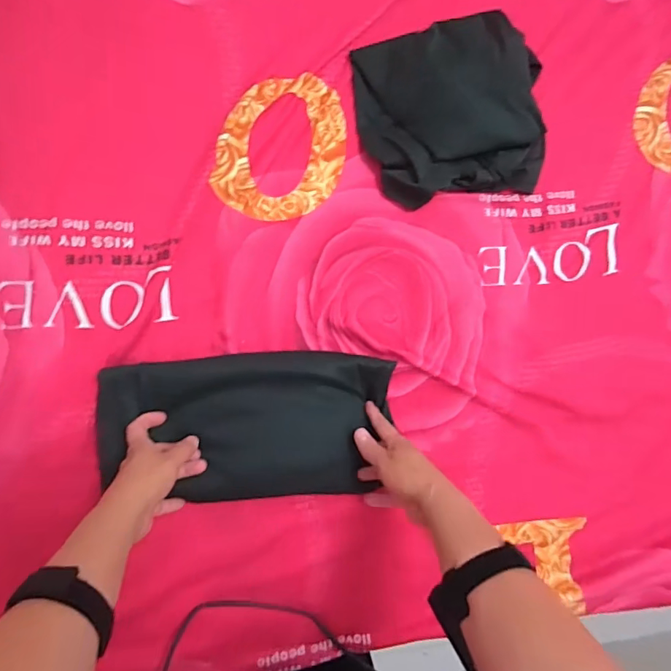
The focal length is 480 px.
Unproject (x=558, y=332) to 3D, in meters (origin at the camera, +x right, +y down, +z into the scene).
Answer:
(0.289, -0.005, 0.631)

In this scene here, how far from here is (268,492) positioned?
563 mm

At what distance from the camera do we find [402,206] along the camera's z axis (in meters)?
0.598

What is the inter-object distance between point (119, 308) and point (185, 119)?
240 mm

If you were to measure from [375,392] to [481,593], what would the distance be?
0.255 meters

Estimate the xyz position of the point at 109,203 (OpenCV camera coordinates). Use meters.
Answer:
(-0.263, -0.153, 0.543)

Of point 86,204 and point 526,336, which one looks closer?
point 86,204

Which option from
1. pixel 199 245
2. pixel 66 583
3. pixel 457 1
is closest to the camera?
pixel 66 583

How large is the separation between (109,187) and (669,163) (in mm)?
733

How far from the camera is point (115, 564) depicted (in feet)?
1.256

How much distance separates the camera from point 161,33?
1.826 feet

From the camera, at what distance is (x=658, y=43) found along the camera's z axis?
0.649 meters

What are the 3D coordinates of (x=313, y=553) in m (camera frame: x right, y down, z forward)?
(-0.027, 0.255, 0.569)

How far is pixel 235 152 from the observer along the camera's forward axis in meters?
0.559

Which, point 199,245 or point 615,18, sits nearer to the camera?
point 199,245

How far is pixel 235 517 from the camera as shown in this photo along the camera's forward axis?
55.2 cm

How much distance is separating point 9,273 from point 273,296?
0.290 metres

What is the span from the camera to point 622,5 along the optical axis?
25.32 inches

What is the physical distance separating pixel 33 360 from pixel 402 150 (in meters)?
0.482

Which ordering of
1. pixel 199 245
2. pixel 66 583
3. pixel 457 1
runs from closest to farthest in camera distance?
pixel 66 583
pixel 199 245
pixel 457 1

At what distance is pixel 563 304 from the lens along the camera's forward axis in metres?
0.635

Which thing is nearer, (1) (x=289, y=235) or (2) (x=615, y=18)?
(1) (x=289, y=235)

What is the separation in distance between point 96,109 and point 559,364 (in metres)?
0.651
